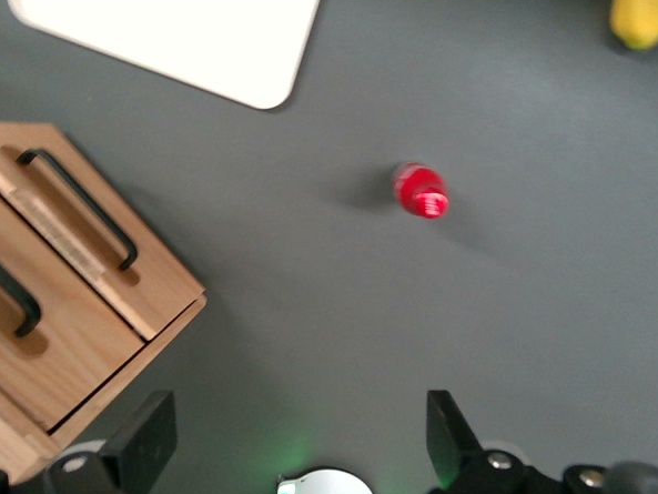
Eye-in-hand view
I want to know how far point (411,26) is from the camera.
20.6 inches.

Guess how far point (295,233) is from the lens.
23.7 inches.

How far away from the viewer does point (613,407) sit?
25.0 inches.

Which object has the greater depth, point (176,112) or point (553,475)?
Point (553,475).

I'm trying to figure out if point (3,137) or point (175,159) is closer to the camera. Which?
Point (3,137).

Let me check the distance from point (553,475) to point (3,137).
35.5 inches.

